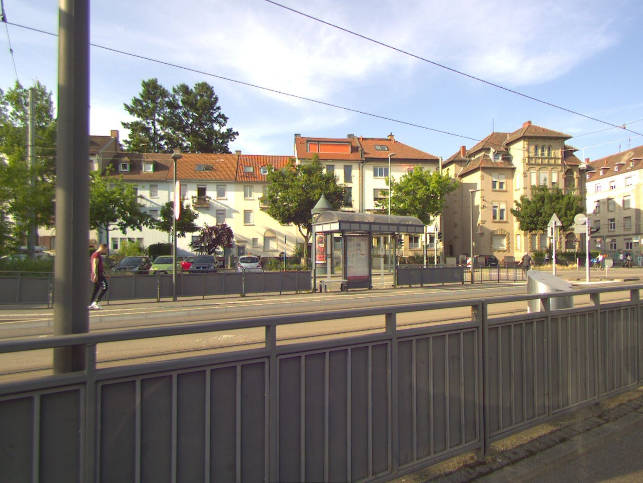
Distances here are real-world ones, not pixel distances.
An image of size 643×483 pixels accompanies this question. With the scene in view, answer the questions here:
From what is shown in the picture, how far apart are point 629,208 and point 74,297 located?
77.9 meters

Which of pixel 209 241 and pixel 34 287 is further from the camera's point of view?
pixel 209 241

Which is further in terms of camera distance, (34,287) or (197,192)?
(197,192)

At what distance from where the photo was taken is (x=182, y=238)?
46956 millimetres

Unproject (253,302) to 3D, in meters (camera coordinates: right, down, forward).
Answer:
(-1.93, 1.65, 11.13)

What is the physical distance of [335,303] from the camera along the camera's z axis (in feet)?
39.7

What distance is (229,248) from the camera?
47831 millimetres

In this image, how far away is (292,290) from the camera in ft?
49.1

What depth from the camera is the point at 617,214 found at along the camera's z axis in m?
66.7

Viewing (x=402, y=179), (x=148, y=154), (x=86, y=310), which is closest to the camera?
(x=86, y=310)

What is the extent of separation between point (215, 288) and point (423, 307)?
22.6ft

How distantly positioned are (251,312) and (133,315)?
112 inches

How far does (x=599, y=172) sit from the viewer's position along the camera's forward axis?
7155cm

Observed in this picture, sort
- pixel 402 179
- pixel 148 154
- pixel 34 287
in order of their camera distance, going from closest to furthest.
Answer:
1. pixel 34 287
2. pixel 402 179
3. pixel 148 154

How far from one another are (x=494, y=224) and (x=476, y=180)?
235 inches

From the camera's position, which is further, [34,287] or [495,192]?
[495,192]

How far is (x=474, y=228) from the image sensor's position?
174 ft

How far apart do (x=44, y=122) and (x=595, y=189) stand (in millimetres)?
86517

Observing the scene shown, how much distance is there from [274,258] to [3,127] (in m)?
25.9

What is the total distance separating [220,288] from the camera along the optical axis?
13.5m

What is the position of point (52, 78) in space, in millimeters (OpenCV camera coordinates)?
(-900, -524, 1309)

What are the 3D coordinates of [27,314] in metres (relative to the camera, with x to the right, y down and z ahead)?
(-6.48, 1.54, 8.56)

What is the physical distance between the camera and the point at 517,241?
5094 centimetres
